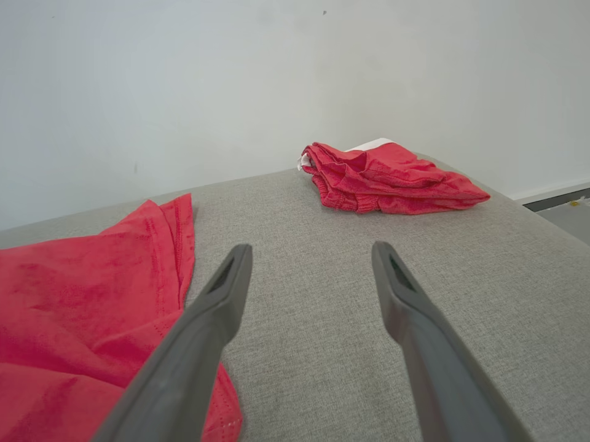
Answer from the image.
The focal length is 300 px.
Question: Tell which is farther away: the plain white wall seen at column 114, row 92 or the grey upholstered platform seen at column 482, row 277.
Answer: the plain white wall

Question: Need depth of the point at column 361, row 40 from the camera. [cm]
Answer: 53.9 centimetres

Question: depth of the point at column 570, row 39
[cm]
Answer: 59.1 centimetres

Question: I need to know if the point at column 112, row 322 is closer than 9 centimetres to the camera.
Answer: no

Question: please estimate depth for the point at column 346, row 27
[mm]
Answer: 526 millimetres

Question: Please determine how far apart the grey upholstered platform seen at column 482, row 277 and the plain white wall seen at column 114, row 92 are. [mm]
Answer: 581 millimetres

